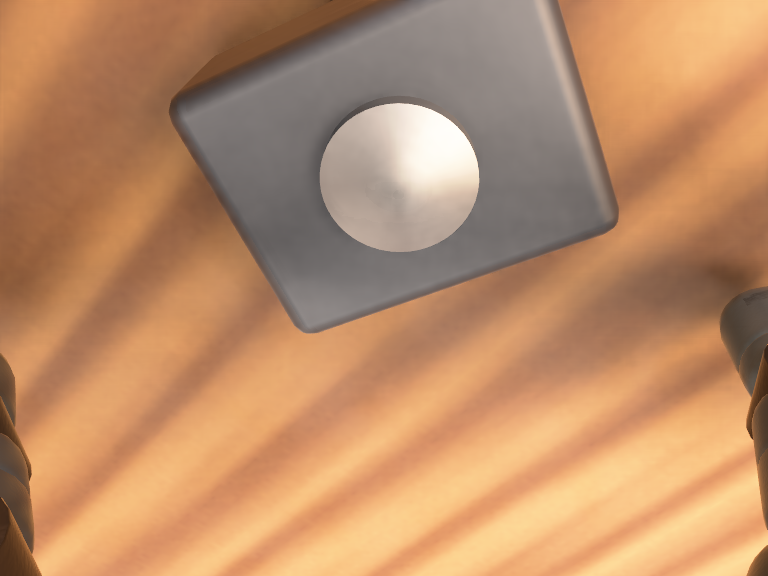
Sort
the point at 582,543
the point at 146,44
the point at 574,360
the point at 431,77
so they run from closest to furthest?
the point at 431,77
the point at 146,44
the point at 574,360
the point at 582,543

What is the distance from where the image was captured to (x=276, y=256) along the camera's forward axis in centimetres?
9.8

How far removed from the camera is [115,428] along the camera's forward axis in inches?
5.91

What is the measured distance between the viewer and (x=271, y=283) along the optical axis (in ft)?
0.33

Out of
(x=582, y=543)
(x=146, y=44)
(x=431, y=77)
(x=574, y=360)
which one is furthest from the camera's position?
(x=582, y=543)

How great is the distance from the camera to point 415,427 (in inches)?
5.76

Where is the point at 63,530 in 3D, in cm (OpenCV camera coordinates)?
(-7.7, 5.8, 16.8)

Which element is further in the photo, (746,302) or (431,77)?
(746,302)

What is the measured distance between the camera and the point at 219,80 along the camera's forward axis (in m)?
0.09

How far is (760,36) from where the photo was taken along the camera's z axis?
10.3cm

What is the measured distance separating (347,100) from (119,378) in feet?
0.28

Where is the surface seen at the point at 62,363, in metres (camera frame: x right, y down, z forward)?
(-0.064, 0.015, 0.141)

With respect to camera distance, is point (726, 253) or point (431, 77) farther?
point (726, 253)

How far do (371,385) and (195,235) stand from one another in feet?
0.15

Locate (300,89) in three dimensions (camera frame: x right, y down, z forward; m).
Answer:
(-0.010, -0.024, 0.086)

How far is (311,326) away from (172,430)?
6.2cm

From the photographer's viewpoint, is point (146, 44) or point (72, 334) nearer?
point (146, 44)

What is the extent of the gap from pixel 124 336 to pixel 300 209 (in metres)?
0.06

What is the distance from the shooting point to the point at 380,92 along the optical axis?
8.6 cm

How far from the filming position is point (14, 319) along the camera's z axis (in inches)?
5.36

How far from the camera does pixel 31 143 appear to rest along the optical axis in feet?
0.38

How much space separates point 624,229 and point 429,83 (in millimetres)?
52
